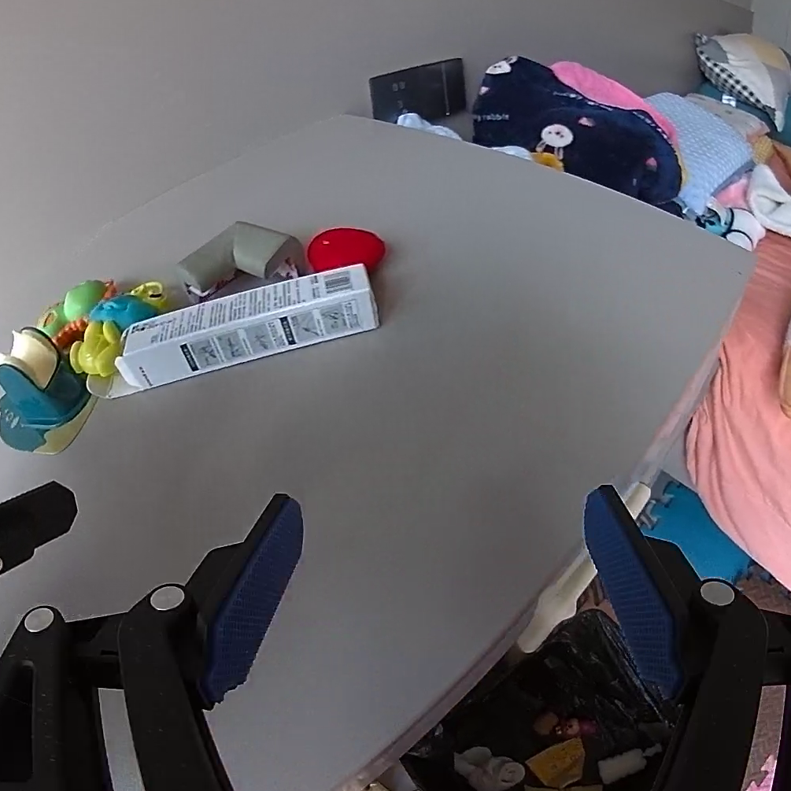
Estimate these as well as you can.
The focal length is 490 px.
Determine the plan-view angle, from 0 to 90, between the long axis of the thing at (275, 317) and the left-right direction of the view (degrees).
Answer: 13
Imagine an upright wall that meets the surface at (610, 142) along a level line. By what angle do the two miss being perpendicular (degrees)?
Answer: 31
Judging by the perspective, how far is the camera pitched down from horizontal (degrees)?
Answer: 50
